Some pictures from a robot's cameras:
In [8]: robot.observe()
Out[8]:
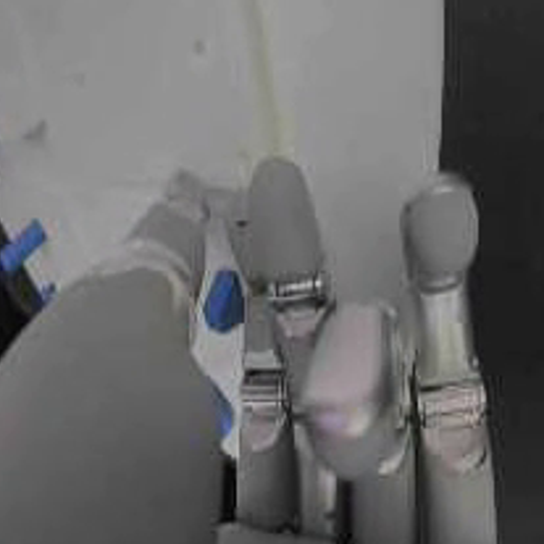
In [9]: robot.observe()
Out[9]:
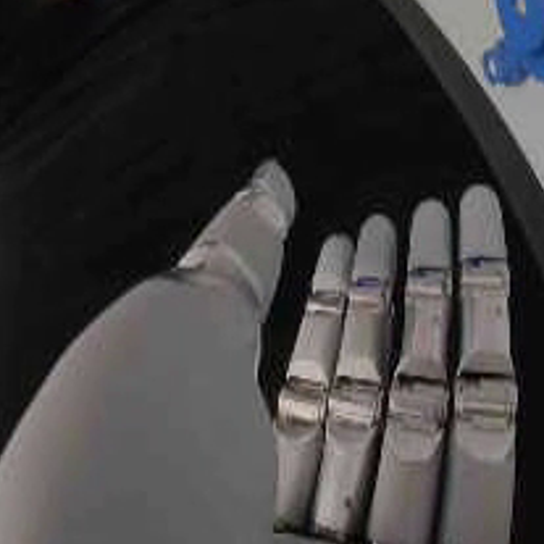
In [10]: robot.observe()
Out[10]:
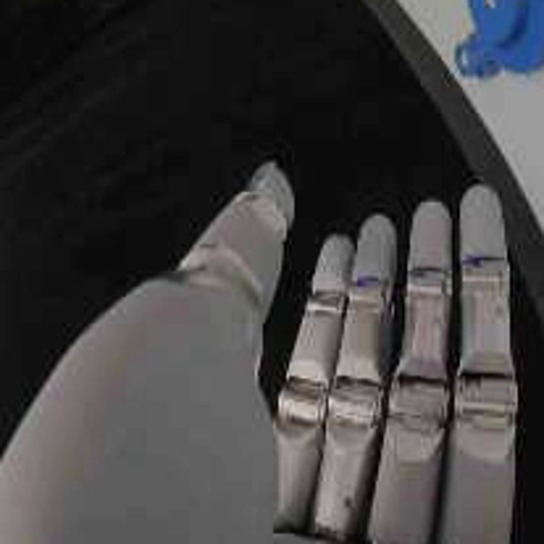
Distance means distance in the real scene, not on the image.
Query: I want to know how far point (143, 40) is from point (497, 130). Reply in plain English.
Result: The real-world distance between point (143, 40) and point (497, 130) is approximately 1.260 meters.
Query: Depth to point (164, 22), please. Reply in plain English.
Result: The distance from the camera to point (164, 22) is 1.142 meters.
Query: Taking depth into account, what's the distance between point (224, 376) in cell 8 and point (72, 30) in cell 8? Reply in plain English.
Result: The segment joining point (224, 376) in cell 8 and point (72, 30) in cell 8 has a length of 0.175 meters.
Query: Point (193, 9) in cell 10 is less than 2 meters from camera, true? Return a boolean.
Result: true
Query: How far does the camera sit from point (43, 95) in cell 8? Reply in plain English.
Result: Point (43, 95) in cell 8 appears at a camera distance of 0.159 meters.
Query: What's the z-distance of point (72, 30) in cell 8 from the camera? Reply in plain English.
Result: Relative to the camera, point (72, 30) in cell 8 sits at a depth of 0.121 meters.
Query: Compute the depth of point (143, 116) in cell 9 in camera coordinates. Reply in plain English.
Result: The distance from the camera to point (143, 116) in cell 9 is 1.064 meters.
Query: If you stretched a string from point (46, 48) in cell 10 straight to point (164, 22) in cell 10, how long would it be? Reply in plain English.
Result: Straight-line distance, point (46, 48) in cell 10 to point (164, 22) in cell 10: 0.592 meters.
